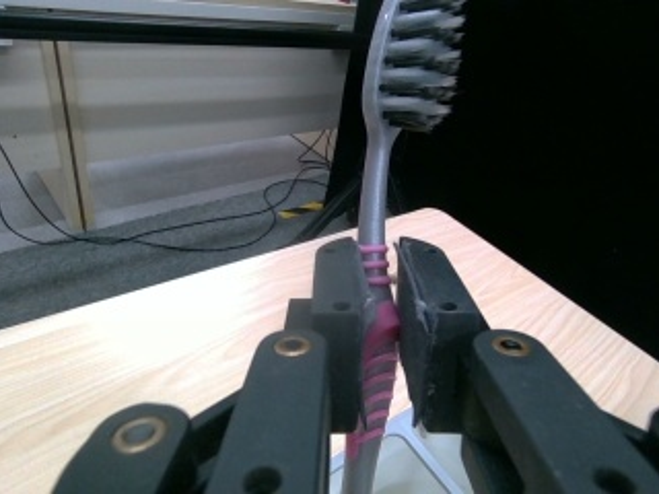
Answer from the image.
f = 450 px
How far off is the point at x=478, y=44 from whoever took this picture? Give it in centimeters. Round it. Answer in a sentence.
The point at x=478, y=44 lies at roughly 100 centimeters from the camera.
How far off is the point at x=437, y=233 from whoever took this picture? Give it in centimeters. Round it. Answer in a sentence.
The point at x=437, y=233 lies at roughly 61 centimeters from the camera.
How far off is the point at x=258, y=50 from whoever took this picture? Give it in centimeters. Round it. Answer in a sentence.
The point at x=258, y=50 lies at roughly 146 centimeters from the camera.
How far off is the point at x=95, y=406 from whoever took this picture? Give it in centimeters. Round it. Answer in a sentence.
The point at x=95, y=406 lies at roughly 33 centimeters from the camera.
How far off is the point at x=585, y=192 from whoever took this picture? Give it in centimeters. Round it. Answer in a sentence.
The point at x=585, y=192 lies at roughly 90 centimeters from the camera.
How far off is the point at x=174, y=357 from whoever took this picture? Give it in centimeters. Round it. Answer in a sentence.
The point at x=174, y=357 lies at roughly 37 centimeters from the camera.
